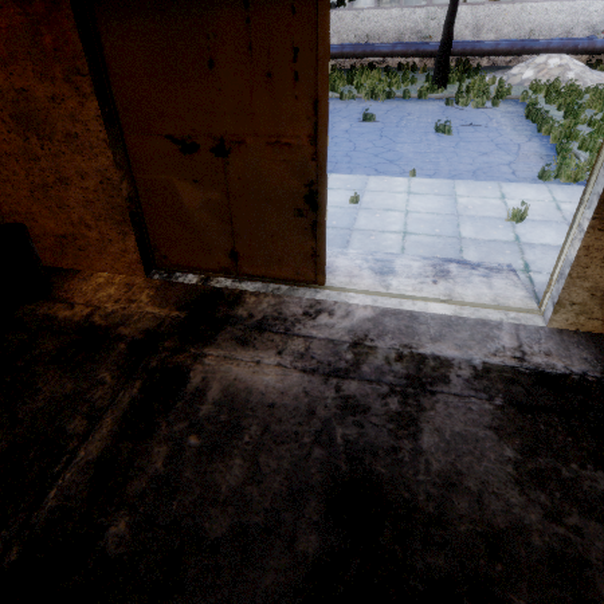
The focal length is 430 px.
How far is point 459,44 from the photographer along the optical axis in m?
21.2

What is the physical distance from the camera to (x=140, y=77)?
16.6ft

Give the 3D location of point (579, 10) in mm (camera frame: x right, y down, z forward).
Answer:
(13091, -13860, 21219)

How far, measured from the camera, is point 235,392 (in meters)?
4.65

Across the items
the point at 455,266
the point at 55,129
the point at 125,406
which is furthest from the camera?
the point at 455,266

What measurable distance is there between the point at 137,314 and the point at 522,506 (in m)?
4.86

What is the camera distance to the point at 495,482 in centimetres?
381

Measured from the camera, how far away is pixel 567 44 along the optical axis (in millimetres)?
20337

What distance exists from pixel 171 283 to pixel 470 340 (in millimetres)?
4219

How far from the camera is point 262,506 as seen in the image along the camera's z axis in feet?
11.9

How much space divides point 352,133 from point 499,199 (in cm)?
610

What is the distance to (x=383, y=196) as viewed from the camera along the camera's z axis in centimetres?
984

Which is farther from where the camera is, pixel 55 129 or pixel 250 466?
pixel 55 129

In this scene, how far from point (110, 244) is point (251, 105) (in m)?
3.02

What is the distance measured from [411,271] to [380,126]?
9.34m

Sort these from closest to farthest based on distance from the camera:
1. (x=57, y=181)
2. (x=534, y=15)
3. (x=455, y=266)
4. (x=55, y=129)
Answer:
1. (x=55, y=129)
2. (x=57, y=181)
3. (x=455, y=266)
4. (x=534, y=15)

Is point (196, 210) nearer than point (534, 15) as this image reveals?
Yes

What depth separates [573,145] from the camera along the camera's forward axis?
1156 cm

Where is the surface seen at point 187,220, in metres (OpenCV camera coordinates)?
(-1.67, -1.17, 6.12)

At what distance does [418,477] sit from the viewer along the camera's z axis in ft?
12.6

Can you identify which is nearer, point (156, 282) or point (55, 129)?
point (55, 129)

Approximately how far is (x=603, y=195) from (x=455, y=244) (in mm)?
3535

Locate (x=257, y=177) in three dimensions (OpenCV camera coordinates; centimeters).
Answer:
(-59, -159, 549)
